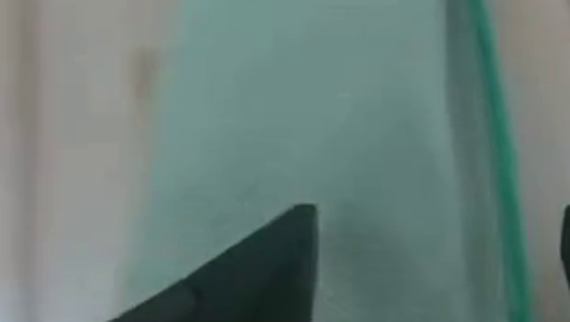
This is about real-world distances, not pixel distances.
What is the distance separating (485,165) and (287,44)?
0.07m

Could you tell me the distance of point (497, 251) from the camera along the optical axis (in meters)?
0.14

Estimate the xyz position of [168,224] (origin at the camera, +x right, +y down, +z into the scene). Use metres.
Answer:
(-0.031, 0.017, 0.175)

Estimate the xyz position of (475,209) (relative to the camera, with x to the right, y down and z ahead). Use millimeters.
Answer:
(47, 12, 142)

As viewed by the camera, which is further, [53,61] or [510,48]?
[53,61]

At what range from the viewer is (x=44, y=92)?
0.20 meters

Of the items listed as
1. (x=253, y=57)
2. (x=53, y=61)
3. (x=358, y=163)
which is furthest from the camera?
(x=53, y=61)

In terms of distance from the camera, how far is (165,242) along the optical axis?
174mm

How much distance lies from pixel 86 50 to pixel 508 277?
0.15 meters

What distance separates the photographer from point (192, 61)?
18.5cm

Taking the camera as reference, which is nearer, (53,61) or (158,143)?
(158,143)

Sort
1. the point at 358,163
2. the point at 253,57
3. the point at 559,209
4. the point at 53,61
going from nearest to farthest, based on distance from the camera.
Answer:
1. the point at 559,209
2. the point at 358,163
3. the point at 253,57
4. the point at 53,61

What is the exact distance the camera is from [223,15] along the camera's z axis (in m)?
0.18

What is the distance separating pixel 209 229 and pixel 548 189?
9.1 cm

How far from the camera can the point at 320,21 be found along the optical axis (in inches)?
6.73

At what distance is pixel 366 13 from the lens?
0.544 feet

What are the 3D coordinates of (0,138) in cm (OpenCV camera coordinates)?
(-9.0, -0.8, 20.6)

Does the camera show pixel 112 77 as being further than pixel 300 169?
Yes

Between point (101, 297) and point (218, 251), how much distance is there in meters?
0.04

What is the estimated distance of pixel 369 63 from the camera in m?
0.16

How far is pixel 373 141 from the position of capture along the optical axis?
0.16 m

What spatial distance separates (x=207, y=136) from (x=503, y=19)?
0.295 feet
